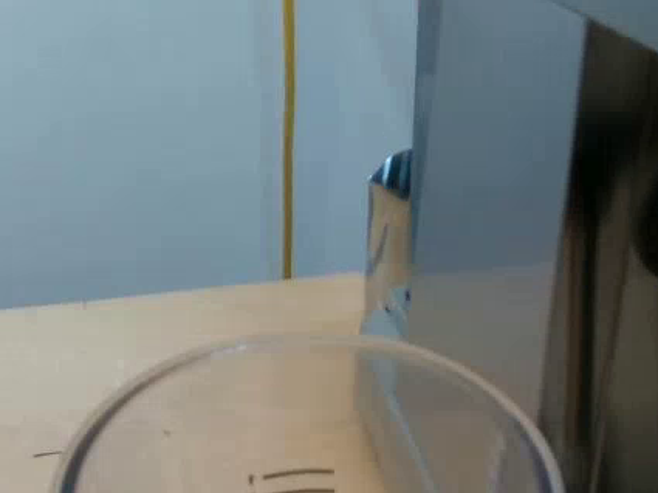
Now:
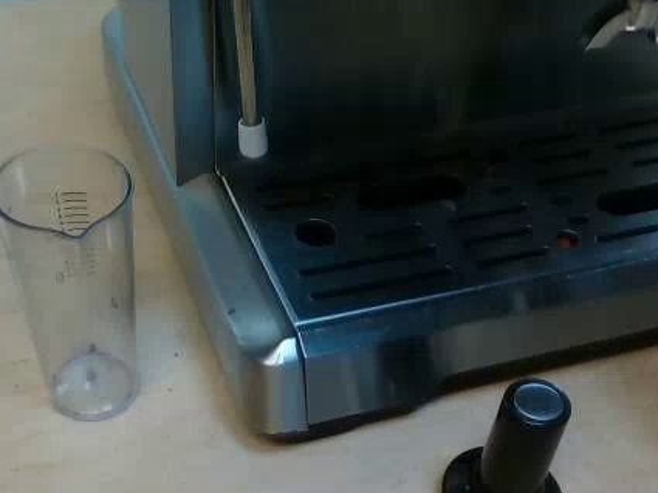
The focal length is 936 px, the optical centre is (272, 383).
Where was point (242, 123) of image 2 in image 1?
out of view
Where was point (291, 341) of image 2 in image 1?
out of view
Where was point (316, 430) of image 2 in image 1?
out of view
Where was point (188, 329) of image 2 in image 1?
out of view
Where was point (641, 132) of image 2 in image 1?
out of view
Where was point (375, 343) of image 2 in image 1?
out of view
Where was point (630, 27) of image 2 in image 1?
out of view
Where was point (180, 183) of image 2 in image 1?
out of view
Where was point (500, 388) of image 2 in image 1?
out of view
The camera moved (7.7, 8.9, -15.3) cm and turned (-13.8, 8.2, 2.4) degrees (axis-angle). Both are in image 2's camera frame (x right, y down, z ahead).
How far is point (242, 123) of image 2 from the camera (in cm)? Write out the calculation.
Same point in image 1: out of view, so can't triangulate
Estimated depth ≈ 41.2 cm
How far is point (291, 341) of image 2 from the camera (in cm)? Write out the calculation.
Same point in image 1: out of view, so can't triangulate
Estimated depth ≈ 37.6 cm
